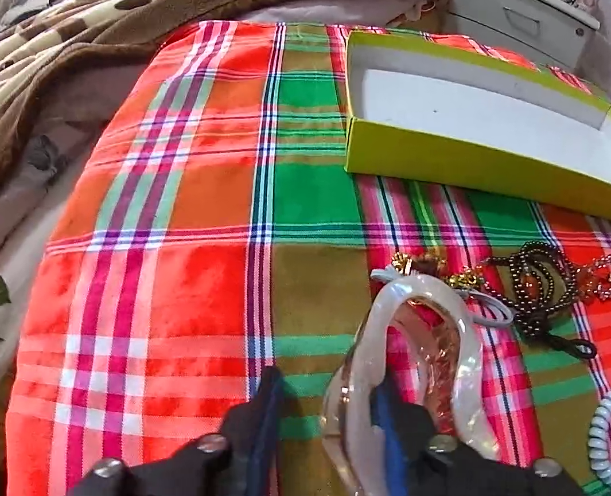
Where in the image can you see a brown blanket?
(44,62)

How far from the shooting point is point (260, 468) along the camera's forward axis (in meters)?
0.07

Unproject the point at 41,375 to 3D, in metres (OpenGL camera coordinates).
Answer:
(-0.119, -0.052, -0.117)

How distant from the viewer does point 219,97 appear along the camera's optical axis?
0.774 ft

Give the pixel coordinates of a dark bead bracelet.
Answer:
[544,286]

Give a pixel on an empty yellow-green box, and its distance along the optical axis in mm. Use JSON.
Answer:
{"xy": [474, 160], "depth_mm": 166}

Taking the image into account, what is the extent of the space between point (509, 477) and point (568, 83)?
475mm

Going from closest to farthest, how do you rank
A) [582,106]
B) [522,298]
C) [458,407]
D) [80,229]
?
[458,407], [522,298], [80,229], [582,106]

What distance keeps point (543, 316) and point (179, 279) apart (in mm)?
165

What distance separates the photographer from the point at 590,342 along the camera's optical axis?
4.79 inches

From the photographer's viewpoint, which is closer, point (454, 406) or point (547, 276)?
point (454, 406)

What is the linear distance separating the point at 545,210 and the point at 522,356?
105 mm

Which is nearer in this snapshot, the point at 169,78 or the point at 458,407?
the point at 458,407

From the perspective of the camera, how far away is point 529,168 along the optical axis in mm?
162

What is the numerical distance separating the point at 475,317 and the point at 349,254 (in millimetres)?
64

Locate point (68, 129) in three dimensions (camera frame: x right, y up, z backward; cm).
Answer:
(-28.7, 15.1, -34.2)

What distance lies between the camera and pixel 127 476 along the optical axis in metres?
0.06

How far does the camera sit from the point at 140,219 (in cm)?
16.6

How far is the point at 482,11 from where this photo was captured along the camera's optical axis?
68.4 cm

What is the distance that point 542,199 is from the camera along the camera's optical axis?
0.18m
